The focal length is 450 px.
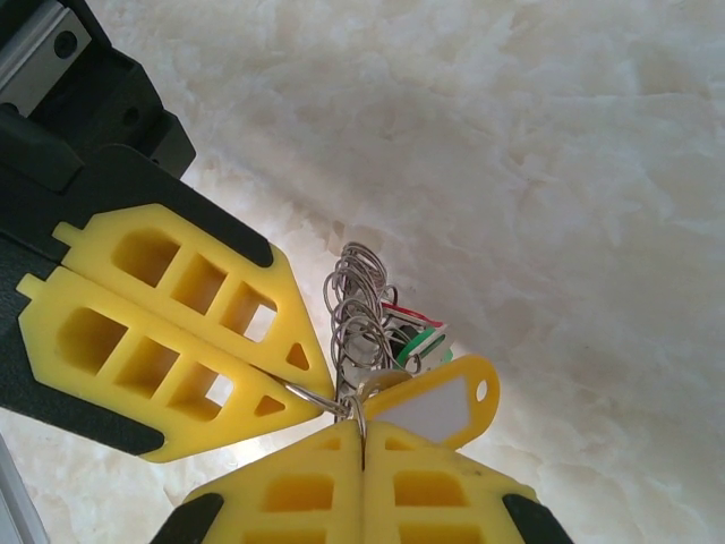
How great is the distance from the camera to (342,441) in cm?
8.1

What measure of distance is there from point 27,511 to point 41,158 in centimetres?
33.6

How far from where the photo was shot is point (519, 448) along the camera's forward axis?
213mm

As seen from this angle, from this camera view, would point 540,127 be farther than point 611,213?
Yes

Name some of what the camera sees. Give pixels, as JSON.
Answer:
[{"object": "yellow tag", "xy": [436, 402]}, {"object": "keys", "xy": [414, 337]}]

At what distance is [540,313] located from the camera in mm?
229

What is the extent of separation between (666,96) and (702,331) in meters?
0.13

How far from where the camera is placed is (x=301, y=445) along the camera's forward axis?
0.08 metres

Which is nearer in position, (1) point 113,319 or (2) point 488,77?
(1) point 113,319

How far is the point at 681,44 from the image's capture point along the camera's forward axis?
24.7 cm

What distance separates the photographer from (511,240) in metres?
0.25

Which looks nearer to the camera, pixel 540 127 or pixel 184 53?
pixel 540 127

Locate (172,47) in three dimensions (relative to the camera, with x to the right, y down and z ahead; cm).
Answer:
(-18.0, -21.8, 41.8)

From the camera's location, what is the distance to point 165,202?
3.53 inches

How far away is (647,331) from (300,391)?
0.18 meters

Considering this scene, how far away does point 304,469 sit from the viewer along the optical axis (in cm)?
7.1

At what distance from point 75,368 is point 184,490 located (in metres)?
0.22

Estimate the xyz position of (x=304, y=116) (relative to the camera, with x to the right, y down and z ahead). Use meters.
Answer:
(-0.044, -0.119, 0.330)
